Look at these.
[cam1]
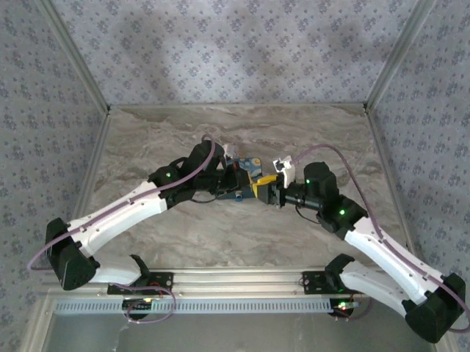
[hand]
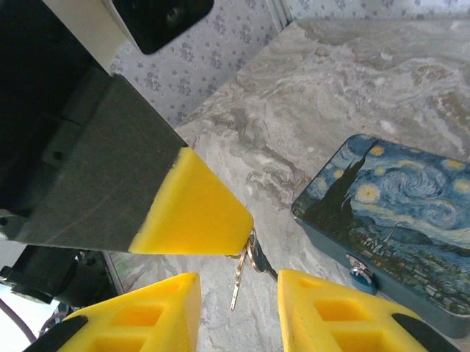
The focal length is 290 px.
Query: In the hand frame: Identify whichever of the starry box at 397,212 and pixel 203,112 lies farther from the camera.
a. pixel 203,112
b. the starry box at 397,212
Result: a
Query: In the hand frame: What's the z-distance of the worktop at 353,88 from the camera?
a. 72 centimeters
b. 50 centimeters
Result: b
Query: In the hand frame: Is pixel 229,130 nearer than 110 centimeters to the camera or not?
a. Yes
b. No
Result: a
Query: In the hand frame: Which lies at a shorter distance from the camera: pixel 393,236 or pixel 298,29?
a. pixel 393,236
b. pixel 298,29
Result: a
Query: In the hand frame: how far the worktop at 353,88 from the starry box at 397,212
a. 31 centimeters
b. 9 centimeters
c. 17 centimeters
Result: a
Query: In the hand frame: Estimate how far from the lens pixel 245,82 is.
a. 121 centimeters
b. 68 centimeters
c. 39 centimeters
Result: b
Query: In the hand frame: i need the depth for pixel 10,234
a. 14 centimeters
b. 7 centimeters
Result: b
